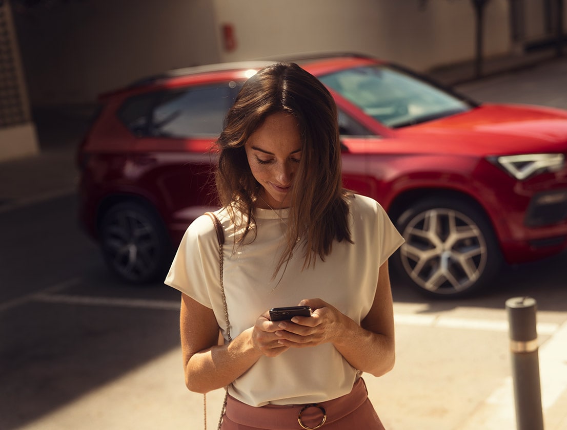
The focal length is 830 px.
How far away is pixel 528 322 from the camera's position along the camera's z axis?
3143mm

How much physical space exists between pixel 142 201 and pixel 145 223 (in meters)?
0.20

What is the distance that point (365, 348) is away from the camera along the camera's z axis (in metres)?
2.06

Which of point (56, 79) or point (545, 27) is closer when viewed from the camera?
point (56, 79)

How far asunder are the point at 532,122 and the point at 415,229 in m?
1.22

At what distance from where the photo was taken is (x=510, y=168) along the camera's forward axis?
552cm

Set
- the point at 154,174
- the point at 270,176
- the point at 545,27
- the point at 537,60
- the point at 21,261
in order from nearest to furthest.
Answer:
the point at 270,176 → the point at 154,174 → the point at 21,261 → the point at 537,60 → the point at 545,27

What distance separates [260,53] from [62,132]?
17.9 feet

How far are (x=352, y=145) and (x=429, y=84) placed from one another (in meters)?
1.51

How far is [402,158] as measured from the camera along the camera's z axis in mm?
5871

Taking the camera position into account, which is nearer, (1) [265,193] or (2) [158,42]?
(1) [265,193]

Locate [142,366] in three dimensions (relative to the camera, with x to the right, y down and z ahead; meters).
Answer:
(-0.92, 1.00, 5.41)

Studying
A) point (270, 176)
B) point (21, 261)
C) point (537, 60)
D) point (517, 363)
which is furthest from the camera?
point (537, 60)

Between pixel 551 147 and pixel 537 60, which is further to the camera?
pixel 537 60

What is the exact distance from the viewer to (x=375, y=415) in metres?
2.15

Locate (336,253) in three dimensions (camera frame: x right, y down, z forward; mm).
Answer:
(132, 96, 2051)

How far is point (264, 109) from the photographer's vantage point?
6.39 feet

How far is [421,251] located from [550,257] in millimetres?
1319

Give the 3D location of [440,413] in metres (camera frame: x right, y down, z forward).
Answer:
(0.81, 1.03, 4.30)

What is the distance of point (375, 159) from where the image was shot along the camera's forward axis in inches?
234

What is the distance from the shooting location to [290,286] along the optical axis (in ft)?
6.68

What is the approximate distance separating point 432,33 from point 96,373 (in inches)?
955

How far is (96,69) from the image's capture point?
23.8 m
